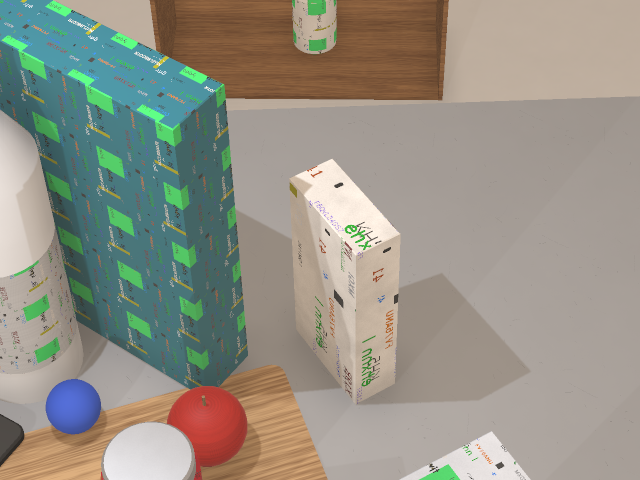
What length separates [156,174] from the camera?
989 mm

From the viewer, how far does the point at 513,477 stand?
875mm

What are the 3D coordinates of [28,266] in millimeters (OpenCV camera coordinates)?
(-212, 19, 1058)

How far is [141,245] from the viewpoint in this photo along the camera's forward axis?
106.7 centimetres

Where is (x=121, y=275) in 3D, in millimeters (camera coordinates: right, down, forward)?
(-152, 27, 1117)

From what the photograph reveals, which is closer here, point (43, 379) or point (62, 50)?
point (62, 50)

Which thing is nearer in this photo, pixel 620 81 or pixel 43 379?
pixel 43 379

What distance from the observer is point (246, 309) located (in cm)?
122.8

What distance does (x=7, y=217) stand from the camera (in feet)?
3.324

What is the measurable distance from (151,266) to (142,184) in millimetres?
90

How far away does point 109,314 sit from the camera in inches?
46.22

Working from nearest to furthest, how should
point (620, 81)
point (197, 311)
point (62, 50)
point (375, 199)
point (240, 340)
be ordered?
point (62, 50) < point (197, 311) < point (240, 340) < point (375, 199) < point (620, 81)

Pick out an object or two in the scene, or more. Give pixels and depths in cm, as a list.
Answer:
- ball (73,406): 111.6 cm

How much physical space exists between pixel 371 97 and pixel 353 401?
5.422 feet

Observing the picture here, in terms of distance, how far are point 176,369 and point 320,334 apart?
11.8 cm

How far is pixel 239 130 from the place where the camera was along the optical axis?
4.500 feet

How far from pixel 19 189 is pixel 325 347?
291mm

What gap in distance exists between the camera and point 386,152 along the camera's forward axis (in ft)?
4.426
